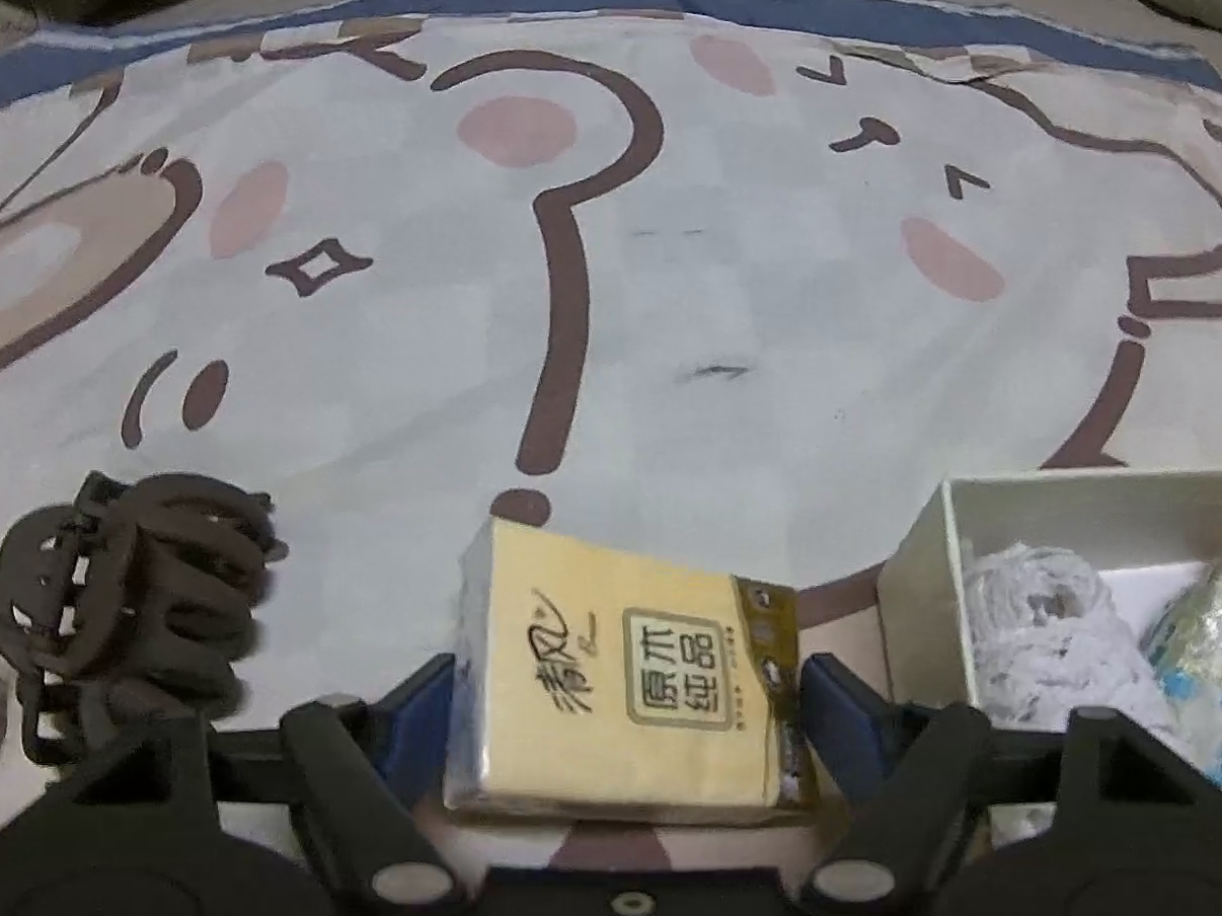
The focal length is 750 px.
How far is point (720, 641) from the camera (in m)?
0.134
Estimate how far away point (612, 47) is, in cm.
29.2
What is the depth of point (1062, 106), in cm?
30.4
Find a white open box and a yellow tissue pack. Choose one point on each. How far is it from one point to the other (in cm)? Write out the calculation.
White open box: pixel (928, 568), depth ≈ 15.0 cm
Yellow tissue pack: pixel (624, 690), depth ≈ 12.1 cm
Difference in the image plane ≈ 6.5 cm
Depth difference = 15.0 - 12.1 = 2.9 cm
Total distance = sqrt(difference in the image plane^2 + depth difference^2) = sqrt(6.5^2 + 2.9^2) = 7.1 cm
